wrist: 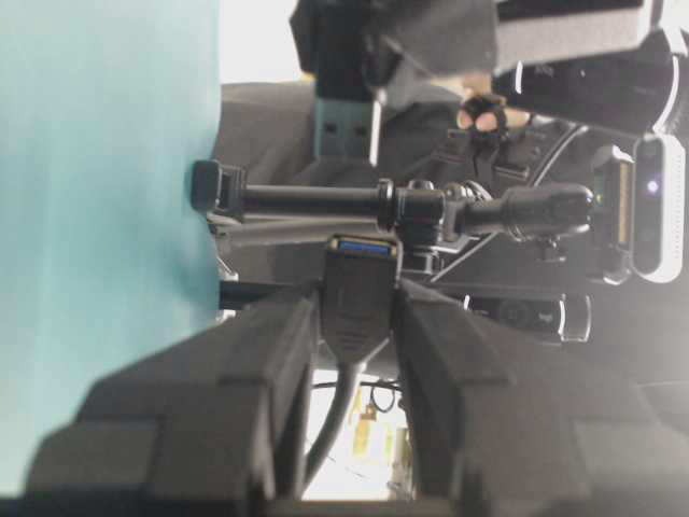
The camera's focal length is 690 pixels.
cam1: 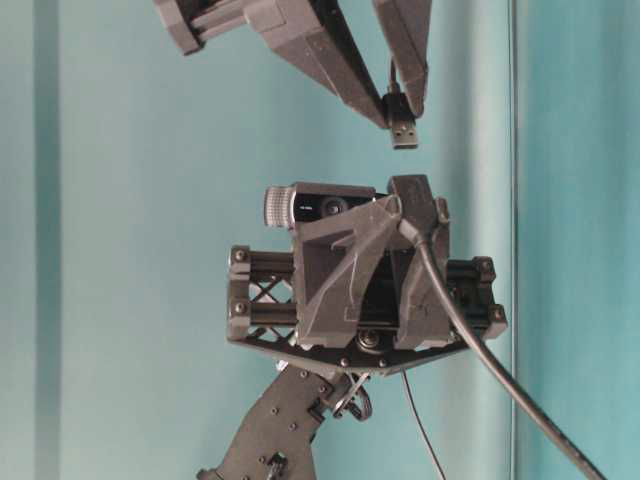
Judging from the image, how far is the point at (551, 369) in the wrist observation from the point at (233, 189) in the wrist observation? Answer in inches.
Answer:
17.3 inches
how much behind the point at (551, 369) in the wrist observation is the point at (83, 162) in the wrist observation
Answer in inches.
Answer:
11.4 inches
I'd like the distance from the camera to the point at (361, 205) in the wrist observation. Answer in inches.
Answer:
20.5 inches
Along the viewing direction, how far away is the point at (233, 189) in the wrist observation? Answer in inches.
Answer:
20.1 inches
